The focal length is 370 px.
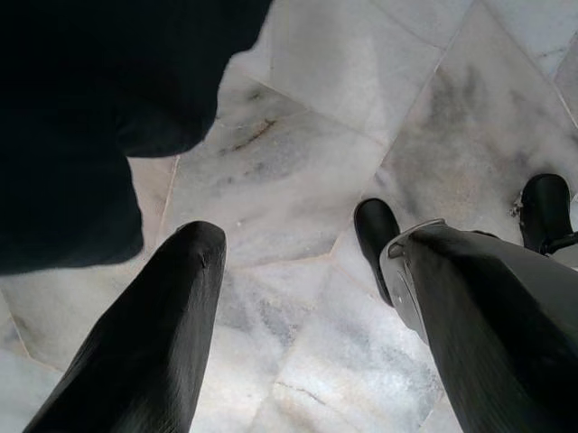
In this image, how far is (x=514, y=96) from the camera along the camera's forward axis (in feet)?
1.99

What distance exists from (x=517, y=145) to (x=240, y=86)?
1.566ft

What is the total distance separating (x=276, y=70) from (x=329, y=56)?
0.298 ft

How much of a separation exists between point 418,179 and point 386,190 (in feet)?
0.19

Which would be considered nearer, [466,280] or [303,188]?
[466,280]

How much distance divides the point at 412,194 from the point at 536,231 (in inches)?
7.91

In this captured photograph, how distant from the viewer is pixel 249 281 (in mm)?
663

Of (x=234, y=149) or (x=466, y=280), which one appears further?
(x=234, y=149)

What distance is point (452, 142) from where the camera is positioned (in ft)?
2.03

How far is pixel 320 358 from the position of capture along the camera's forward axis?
0.67 meters

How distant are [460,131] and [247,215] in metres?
0.39

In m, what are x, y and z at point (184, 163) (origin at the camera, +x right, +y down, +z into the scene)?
(-0.191, -0.092, 0.651)

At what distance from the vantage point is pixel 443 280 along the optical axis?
3.08 inches

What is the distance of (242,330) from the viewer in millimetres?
674

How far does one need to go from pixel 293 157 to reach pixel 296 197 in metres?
0.07

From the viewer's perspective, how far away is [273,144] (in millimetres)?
637

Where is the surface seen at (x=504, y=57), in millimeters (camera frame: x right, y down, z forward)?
(346, -260, 602)

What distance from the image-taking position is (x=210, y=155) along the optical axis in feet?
2.12

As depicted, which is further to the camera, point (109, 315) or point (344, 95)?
point (344, 95)

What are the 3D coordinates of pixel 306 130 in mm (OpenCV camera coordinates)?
(23, -146, 631)

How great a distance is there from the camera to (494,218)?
62.8 centimetres
